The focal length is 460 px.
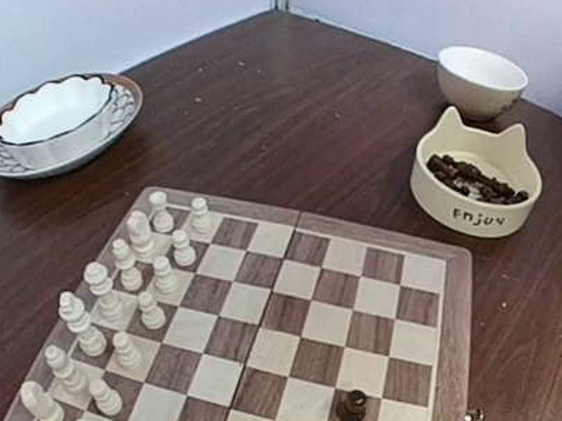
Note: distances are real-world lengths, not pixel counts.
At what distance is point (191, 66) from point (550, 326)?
1.840 feet

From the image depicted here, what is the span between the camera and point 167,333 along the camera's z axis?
297 millimetres

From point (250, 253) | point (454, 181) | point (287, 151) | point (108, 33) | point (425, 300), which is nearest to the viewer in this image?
point (425, 300)

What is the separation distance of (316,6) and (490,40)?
342mm

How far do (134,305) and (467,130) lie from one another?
36.3cm

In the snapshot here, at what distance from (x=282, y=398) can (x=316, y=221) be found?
153 mm

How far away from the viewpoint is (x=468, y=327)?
0.299 metres

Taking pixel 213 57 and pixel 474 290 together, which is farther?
pixel 213 57

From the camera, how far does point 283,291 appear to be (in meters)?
0.321

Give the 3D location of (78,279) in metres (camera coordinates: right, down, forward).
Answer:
(-0.171, 0.053, 0.363)

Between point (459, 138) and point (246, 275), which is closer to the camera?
point (246, 275)

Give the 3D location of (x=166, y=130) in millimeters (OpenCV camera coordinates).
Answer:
(-131, -93, 520)

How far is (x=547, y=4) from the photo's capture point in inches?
21.85

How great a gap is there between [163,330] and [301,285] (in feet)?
0.334

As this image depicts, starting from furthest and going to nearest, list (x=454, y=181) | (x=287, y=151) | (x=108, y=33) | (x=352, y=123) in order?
(x=108, y=33)
(x=352, y=123)
(x=287, y=151)
(x=454, y=181)

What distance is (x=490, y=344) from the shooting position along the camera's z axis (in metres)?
0.314

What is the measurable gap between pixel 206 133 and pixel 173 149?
44mm

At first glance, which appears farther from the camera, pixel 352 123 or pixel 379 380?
pixel 352 123

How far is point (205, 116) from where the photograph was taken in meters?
0.541

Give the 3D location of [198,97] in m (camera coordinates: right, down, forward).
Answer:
(-0.106, -0.145, 0.577)

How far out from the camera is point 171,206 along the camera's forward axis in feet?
1.272

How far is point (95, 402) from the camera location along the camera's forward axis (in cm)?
25.9

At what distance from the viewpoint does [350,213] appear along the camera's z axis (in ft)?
1.367
